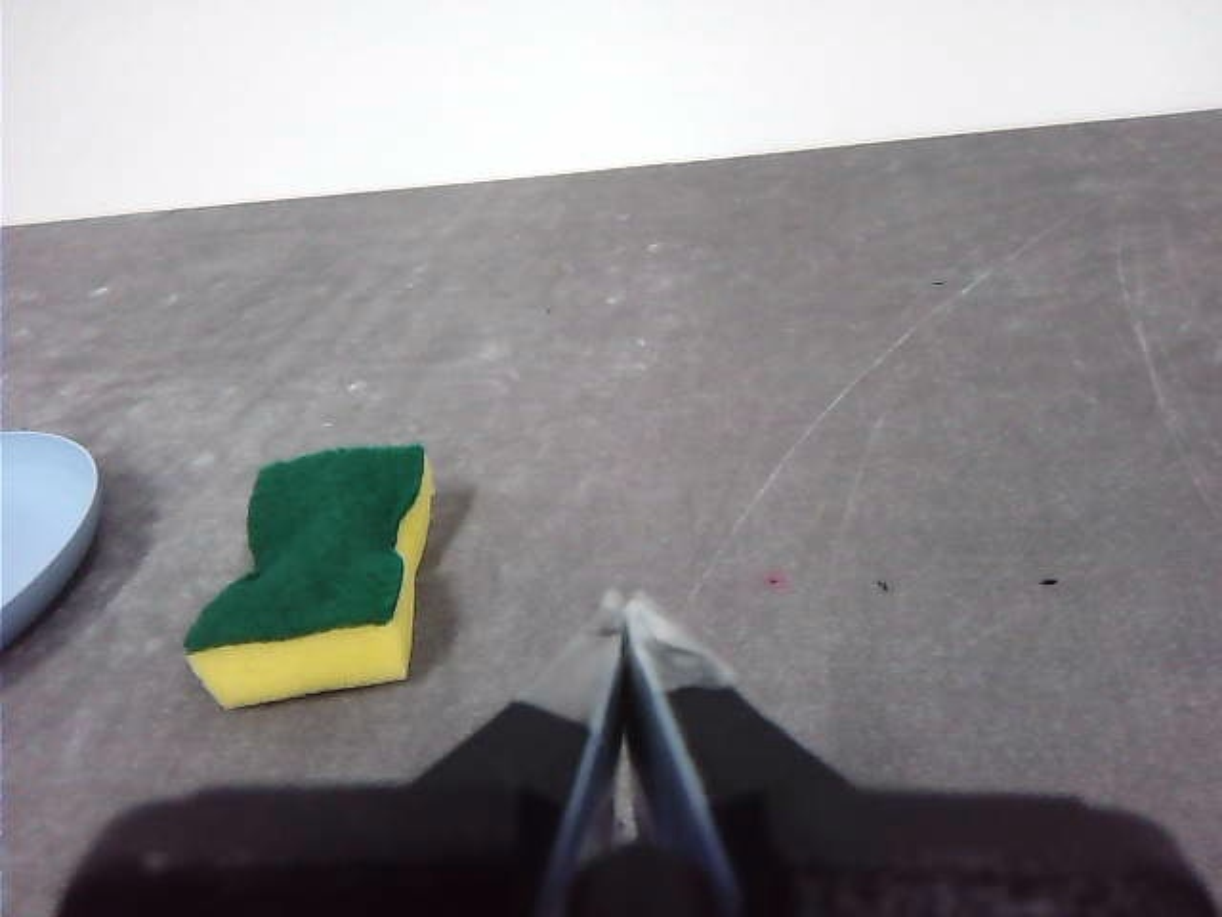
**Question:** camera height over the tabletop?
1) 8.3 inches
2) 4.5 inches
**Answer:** 1)

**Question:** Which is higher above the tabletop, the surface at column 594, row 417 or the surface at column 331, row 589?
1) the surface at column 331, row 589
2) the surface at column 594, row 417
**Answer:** 1)

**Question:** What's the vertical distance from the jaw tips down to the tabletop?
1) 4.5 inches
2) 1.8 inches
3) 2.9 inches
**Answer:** 1)

